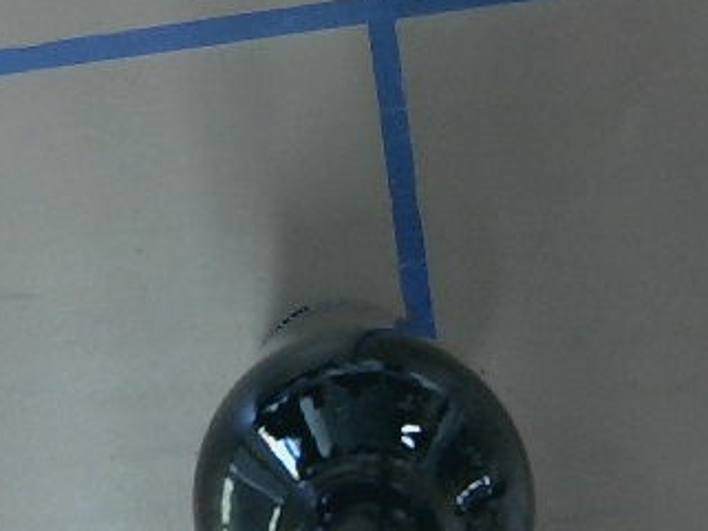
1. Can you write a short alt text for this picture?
A dark, shiny bottle seen from above on a grey surface marked with blue tape.
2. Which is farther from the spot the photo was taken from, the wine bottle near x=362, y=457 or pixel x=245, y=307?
pixel x=245, y=307
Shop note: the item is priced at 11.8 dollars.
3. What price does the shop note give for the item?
The shop note gives a price of 11.8 dollars.
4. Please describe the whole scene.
A dark, glossy bottle is seen from above at the bottom of the photo, with bright reflections on its shoulder. It stands on a plain grey surface. Strips of blue tape form a T shape on the surface behind it.
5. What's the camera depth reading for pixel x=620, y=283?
about 373 mm
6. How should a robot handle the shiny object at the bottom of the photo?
Grip gently and keep it upright.
